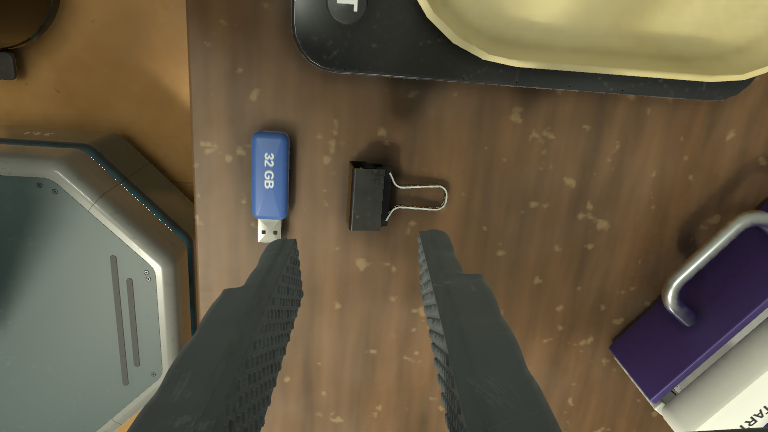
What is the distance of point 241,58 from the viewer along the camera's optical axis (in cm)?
25.3

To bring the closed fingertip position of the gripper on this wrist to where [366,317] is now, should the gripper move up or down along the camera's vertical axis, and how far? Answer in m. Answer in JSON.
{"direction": "down", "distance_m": 0.039}

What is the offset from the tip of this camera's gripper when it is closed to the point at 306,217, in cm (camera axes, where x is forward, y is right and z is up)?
(7.4, -3.1, 1.8)

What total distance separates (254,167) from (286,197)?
22 mm

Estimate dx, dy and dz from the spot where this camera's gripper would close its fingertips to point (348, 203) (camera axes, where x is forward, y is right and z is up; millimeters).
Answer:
(64, -9, 25)

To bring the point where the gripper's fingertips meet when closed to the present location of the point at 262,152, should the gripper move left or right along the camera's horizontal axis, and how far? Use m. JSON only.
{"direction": "left", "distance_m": 0.050}

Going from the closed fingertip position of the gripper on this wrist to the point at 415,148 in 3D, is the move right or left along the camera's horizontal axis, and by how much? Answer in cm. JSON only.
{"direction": "right", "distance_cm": 2.5}

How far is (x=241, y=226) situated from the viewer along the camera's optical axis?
0.28 metres

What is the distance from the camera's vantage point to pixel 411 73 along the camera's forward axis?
0.24 metres

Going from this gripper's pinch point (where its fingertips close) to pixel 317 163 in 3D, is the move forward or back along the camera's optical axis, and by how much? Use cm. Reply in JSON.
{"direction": "forward", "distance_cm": 6.5}

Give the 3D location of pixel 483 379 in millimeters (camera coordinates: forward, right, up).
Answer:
(107, 20, -33)

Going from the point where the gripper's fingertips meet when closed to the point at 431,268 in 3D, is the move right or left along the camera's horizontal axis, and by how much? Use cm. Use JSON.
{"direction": "right", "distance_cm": 2.4}

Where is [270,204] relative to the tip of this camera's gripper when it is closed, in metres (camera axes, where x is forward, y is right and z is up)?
(0.062, -0.048, 0.024)

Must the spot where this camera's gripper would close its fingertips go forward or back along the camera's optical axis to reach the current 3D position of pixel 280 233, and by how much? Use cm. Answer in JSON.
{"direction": "forward", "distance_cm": 6.9}

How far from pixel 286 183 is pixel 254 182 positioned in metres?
0.02

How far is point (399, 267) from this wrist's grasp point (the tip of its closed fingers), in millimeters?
89

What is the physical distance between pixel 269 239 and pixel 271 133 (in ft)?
0.18

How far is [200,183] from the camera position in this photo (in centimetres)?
27.2

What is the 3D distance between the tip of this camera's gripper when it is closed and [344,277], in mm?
90

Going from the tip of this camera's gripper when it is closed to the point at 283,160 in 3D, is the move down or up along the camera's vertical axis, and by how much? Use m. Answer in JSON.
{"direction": "up", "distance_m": 0.046}
